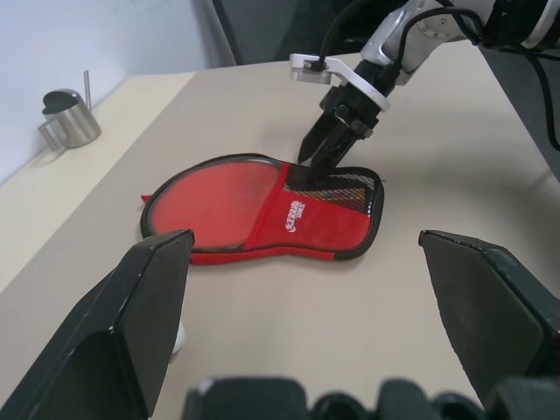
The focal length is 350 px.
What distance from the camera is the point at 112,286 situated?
0.217 feet

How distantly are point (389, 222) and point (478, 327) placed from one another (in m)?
0.278

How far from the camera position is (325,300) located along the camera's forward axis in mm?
294

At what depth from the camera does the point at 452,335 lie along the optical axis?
0.085m

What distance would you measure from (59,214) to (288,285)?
1.116 feet

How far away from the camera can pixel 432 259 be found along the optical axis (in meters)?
0.099

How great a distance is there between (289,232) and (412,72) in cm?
20.7

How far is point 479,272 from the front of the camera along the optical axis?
7.5 centimetres

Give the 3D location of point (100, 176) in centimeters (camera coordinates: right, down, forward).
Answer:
(-26.7, -5.4, 51.6)

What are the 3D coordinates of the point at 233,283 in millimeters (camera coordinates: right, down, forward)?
(-43, 67, 324)

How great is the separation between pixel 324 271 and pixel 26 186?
1.633 feet

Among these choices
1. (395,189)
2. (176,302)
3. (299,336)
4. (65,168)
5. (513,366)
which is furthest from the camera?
(65,168)

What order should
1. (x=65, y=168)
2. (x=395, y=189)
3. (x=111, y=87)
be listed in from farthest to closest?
1. (x=111, y=87)
2. (x=65, y=168)
3. (x=395, y=189)

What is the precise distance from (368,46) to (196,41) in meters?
0.895

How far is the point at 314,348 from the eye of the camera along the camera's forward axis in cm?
26.6

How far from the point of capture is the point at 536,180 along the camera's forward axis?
347mm

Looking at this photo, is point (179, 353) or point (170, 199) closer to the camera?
point (179, 353)

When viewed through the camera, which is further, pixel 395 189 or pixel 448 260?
pixel 395 189

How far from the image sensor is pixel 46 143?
0.630 metres

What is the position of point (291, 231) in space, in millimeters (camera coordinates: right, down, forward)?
(12, 19, 342)

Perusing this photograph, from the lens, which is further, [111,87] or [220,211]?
[111,87]

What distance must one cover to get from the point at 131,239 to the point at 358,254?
0.251 m

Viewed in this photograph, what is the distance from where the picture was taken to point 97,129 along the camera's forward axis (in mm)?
622
